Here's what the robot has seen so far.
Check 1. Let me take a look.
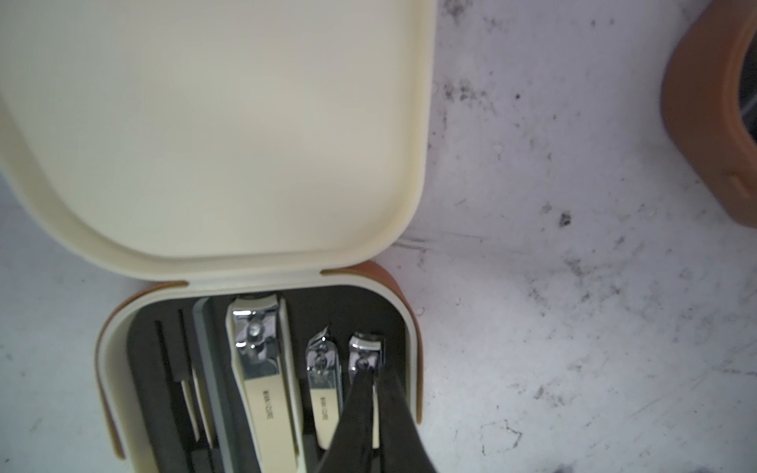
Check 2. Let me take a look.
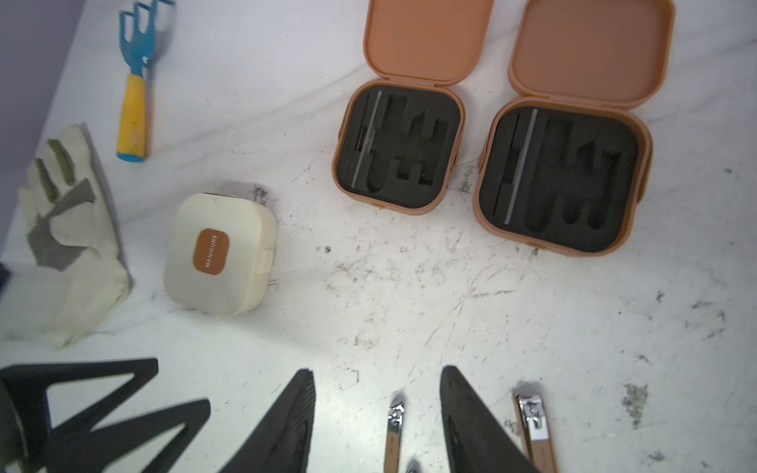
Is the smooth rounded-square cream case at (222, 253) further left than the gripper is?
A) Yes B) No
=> A
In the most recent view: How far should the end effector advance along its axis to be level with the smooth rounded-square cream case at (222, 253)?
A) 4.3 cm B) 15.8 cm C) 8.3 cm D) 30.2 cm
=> B
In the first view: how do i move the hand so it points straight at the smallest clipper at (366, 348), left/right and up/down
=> 0.3 cm to the left, 0.8 cm up
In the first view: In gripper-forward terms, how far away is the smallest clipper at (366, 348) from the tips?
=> 0.8 cm
